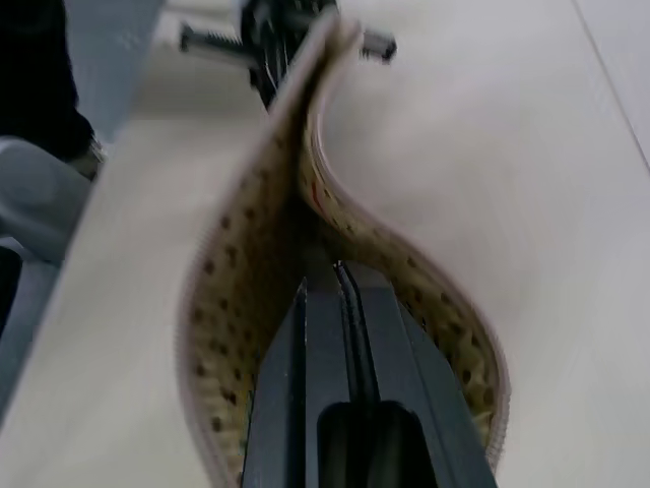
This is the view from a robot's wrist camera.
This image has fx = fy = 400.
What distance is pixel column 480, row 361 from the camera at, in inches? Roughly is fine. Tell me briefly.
Pixel column 480, row 361 lies at roughly 4in from the camera.
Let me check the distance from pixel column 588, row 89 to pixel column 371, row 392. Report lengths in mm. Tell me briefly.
The straight-line distance between pixel column 588, row 89 and pixel column 371, row 392 is 362mm.
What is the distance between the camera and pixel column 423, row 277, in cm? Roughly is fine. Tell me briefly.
The estimated depth of pixel column 423, row 277 from the camera is 11cm.
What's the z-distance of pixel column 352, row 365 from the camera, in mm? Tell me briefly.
The range from the camera to pixel column 352, row 365 is 64mm.
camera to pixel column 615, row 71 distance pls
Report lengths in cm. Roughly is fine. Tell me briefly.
The depth of pixel column 615, row 71 is 33cm.
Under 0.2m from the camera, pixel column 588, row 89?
no
